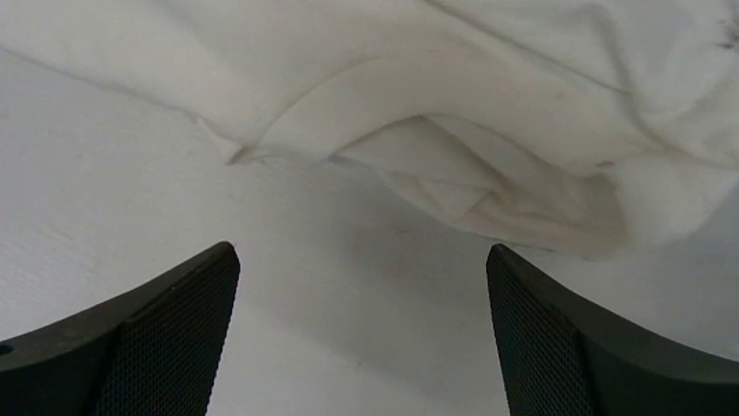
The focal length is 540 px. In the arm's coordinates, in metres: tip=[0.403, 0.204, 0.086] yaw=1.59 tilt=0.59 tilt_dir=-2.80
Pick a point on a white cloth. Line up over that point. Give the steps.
White cloth: pixel (503, 32)
Spot straight below the gripper: (396, 194)
Offset right in the image ≈ 0.035 m
Offset up in the image ≈ 0.057 m
Image right, in the arm's axes = (cos(yaw), sin(yaw)) = (cos(1.59), sin(1.59)) = (-0.019, 1.000)
Image up, in the arm's axes = (-sin(yaw), cos(yaw)) = (-1.000, -0.019)
Move = offset right × image right + offset up × image up = 0.035 × (-0.019, 1.000) + 0.057 × (-1.000, -0.019) = (-0.058, 0.034) m
Goal = tip + move = (0.403, 0.204) + (-0.058, 0.034) = (0.345, 0.238) m
Length of the move = √((-0.058)² + 0.034²) = 0.067 m
Lined up before the move (within 0.02 m)? 0.067 ≥ 0.02, so no
